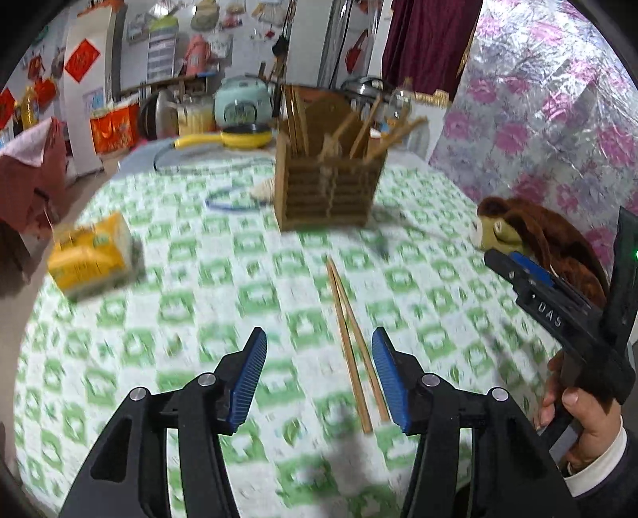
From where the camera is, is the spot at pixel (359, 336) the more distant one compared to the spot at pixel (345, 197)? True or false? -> false
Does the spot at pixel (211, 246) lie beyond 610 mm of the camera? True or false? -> false
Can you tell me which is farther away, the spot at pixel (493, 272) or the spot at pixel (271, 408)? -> the spot at pixel (493, 272)
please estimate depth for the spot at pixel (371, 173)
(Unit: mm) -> 326 mm
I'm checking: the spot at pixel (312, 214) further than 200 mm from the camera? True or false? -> true
